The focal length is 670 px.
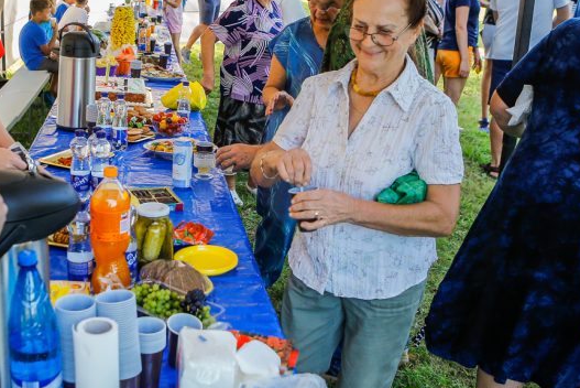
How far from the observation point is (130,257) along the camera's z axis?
5.98 feet

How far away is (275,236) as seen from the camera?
2.99 metres

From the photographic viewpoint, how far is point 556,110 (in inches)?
88.5

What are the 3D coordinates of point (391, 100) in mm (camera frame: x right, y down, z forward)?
(282, -264, 1915)

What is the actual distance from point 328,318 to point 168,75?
11.6 feet

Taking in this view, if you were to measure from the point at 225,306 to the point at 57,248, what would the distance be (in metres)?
0.61

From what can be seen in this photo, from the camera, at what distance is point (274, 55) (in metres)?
3.05

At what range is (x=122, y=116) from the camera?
332cm

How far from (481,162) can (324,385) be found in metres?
5.34

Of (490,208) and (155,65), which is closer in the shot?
(490,208)

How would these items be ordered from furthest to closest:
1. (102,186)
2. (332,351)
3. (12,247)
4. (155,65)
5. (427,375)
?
(155,65) → (427,375) → (332,351) → (102,186) → (12,247)

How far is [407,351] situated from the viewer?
3.44 meters

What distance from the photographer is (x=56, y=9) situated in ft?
30.4

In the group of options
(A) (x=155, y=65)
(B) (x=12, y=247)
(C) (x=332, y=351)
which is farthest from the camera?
(A) (x=155, y=65)

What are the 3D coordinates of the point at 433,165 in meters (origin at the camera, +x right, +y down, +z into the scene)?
(0.39, -0.08, 1.88)

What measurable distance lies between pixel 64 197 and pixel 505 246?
1.61 metres

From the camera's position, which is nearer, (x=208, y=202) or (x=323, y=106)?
(x=323, y=106)

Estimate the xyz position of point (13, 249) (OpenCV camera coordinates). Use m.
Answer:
(-0.51, 0.10, 1.19)

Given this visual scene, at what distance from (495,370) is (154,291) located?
4.42 feet

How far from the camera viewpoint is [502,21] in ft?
19.3

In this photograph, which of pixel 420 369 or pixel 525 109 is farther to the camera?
pixel 420 369

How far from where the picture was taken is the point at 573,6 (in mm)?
5971

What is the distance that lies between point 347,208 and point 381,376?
613mm
